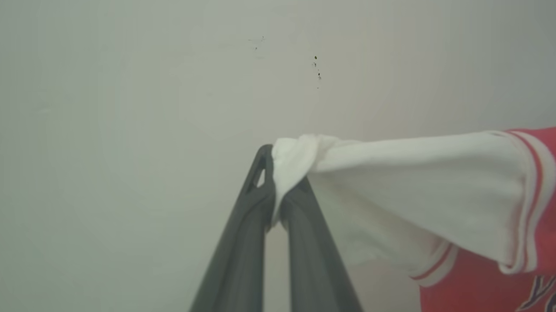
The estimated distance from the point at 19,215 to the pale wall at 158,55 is 11.5 in.
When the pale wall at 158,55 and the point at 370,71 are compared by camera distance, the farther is the point at 370,71.
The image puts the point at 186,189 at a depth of 15.2 in.
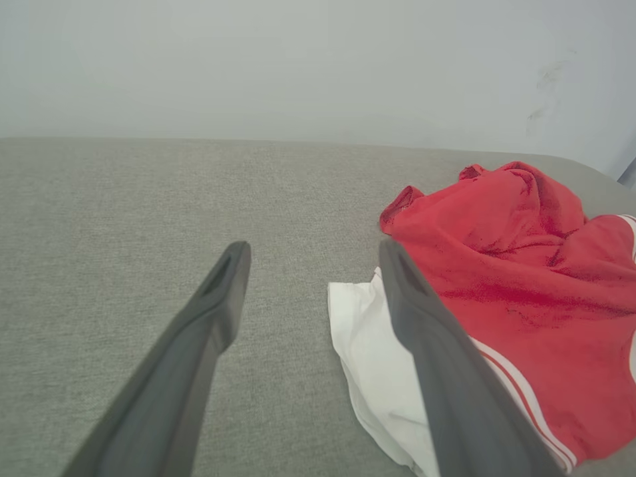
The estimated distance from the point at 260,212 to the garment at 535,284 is 9.0 in.
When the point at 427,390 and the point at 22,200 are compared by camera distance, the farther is the point at 22,200.
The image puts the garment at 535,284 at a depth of 9.5 in.
